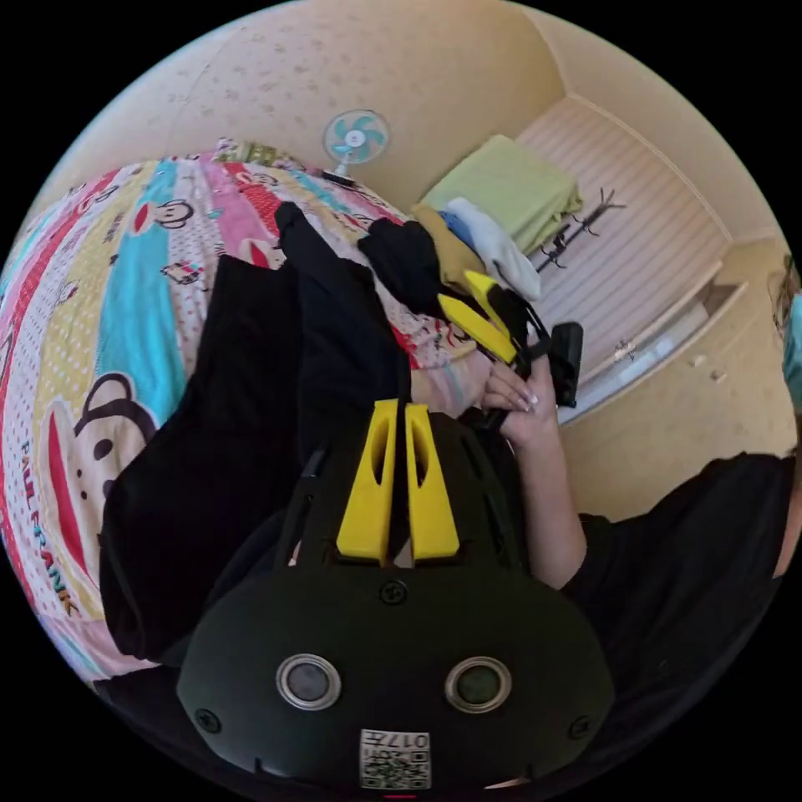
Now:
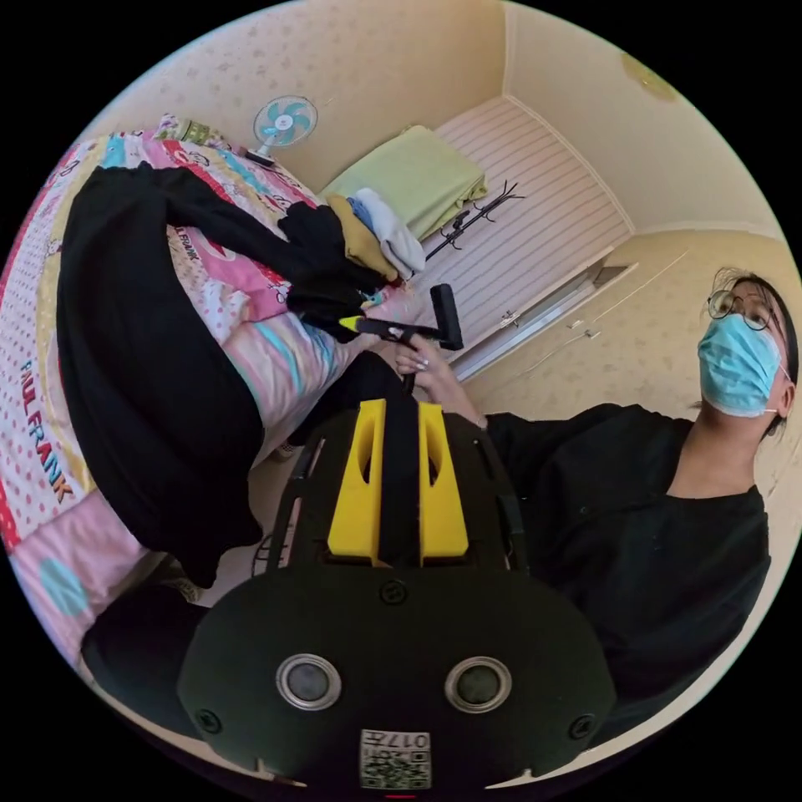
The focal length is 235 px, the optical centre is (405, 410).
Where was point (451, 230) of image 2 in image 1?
[552, 247]
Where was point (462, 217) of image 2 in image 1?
[563, 232]
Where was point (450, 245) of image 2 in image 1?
[553, 263]
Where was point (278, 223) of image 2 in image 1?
[358, 243]
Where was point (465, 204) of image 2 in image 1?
[564, 217]
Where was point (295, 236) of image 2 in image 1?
[376, 259]
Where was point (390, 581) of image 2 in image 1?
on the gripper
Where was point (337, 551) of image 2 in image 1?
on the gripper
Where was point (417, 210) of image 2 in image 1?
[514, 227]
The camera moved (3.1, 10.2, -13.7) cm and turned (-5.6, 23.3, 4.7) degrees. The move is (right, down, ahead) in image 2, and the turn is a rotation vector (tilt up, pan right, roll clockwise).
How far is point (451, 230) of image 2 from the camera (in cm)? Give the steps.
Same point in image 1: (552, 247)
Lens distortion: too large to triangulate
Depth by eye: about 173.3 cm
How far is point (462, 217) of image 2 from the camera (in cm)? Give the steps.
Same point in image 1: (563, 232)
Lens distortion: too large to triangulate
Depth by eye: about 161.3 cm
